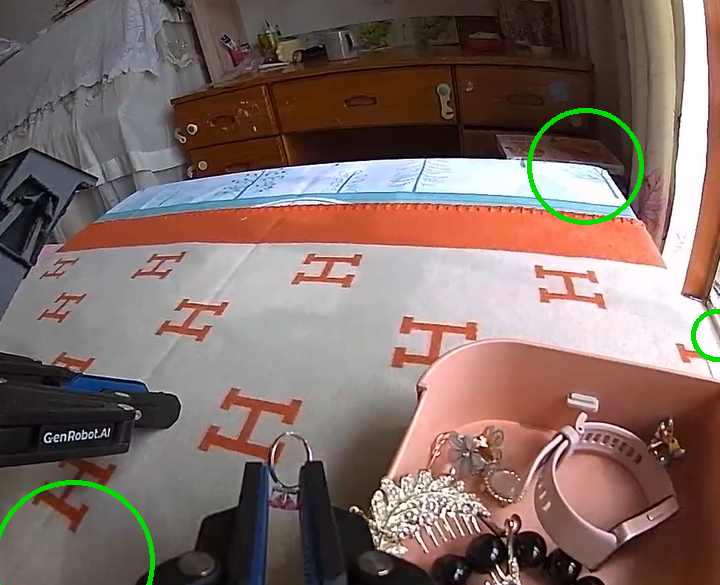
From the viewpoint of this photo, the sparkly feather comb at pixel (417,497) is thirteen centimetres away.
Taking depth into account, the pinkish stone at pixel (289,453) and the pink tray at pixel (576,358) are fourteen centimetres apart.
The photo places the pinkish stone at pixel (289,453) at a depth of twenty centimetres.
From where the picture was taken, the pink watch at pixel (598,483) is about sixteen centimetres away.
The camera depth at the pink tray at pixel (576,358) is seventeen centimetres.
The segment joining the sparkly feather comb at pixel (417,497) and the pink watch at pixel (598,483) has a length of nine centimetres.
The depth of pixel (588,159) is seventy-eight centimetres.
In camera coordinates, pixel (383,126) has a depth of one hundred thirteen centimetres.
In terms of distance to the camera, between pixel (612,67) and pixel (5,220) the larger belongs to pixel (612,67).
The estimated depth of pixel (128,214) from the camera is fifty-five centimetres.
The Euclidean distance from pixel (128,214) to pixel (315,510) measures fifty-seven centimetres.
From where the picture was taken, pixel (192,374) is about twenty-six centimetres away.
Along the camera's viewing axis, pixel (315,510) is nine centimetres out.
